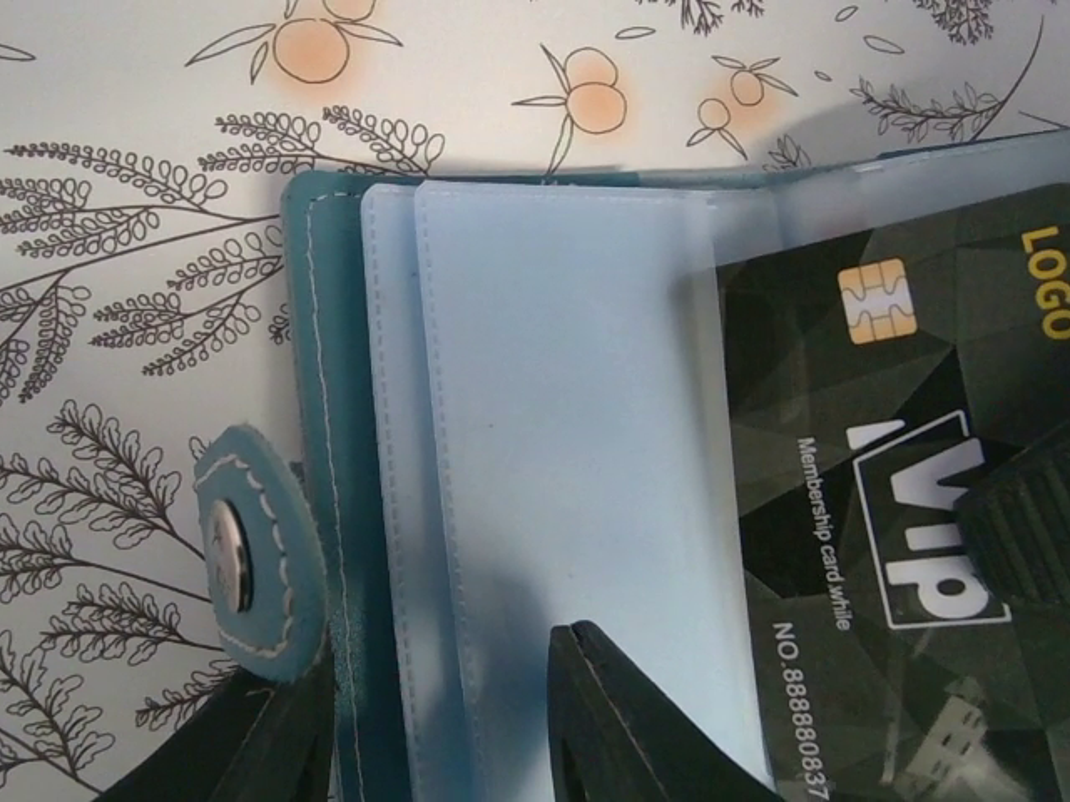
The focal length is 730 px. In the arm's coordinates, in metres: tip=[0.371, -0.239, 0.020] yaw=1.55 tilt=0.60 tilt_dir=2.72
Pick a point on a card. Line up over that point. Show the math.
Card: pixel (922, 341)
Going straight down, the gripper lands at: (443, 658)
Error right in the picture ≈ 0.068 m
Error up in the picture ≈ 0.042 m
Picture right, in the arm's axes = (cos(yaw), sin(yaw)) = (cos(1.55), sin(1.55)) = (0.021, 1.000)
Picture up, in the arm's axes = (-sin(yaw), cos(yaw)) = (-1.000, 0.021)
Move = error right × picture right + error up × picture up = 0.068 × (0.021, 1.000) + 0.042 × (-1.000, 0.021) = (-0.041, 0.069) m
Target = tip + move = (0.371, -0.239) + (-0.041, 0.069) = (0.330, -0.170) m
Length of the move = √((-0.041)² + 0.069²) = 0.080 m
Lined up already (within 0.02 m)? 0.080 ≥ 0.02, so no
